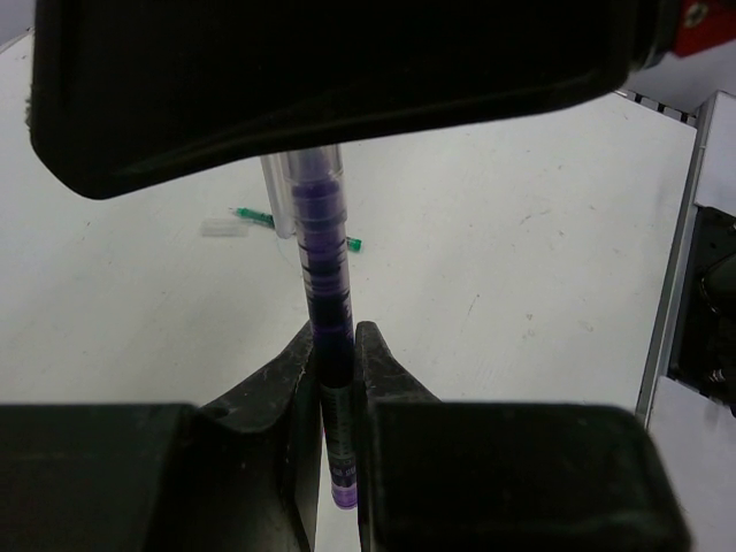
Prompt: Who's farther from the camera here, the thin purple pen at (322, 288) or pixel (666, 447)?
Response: pixel (666, 447)

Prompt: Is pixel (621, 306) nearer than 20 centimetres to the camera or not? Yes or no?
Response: no

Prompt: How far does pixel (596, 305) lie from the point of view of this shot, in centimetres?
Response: 40.9 centimetres

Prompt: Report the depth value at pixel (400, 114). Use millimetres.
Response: 60 millimetres

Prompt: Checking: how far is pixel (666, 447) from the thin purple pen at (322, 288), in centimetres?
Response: 38.6 centimetres

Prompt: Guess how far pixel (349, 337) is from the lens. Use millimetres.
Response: 111 millimetres

